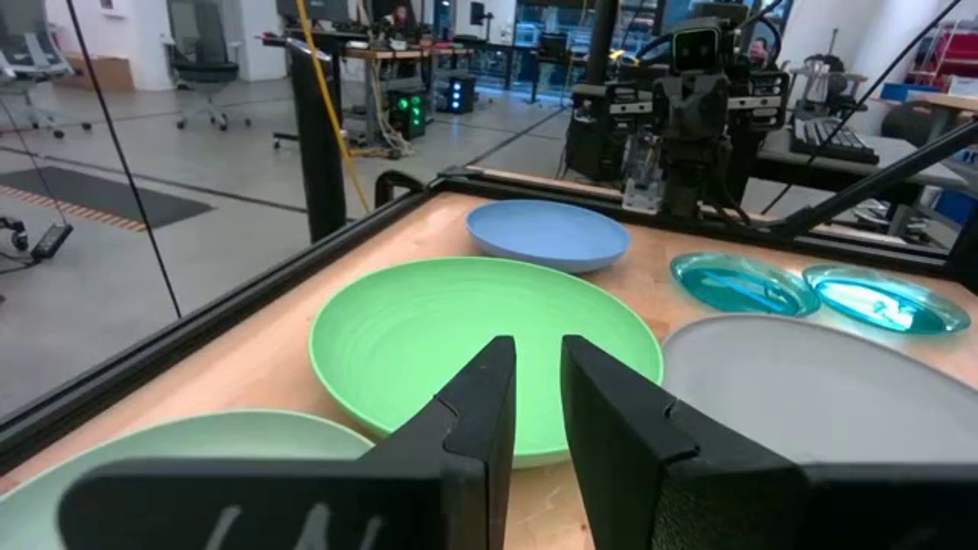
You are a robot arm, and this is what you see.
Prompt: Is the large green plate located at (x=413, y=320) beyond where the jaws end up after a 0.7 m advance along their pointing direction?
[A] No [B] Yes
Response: A

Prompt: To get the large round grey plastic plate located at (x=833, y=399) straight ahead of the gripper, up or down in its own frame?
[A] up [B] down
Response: B

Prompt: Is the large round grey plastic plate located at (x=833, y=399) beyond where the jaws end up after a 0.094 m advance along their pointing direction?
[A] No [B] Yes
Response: B

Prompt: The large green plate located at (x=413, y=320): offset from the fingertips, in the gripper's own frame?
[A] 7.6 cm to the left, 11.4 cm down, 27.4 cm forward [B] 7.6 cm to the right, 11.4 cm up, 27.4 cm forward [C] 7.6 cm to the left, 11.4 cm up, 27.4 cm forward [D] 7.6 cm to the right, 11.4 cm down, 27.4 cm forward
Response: A

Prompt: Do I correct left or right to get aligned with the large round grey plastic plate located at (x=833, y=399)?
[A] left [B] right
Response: B

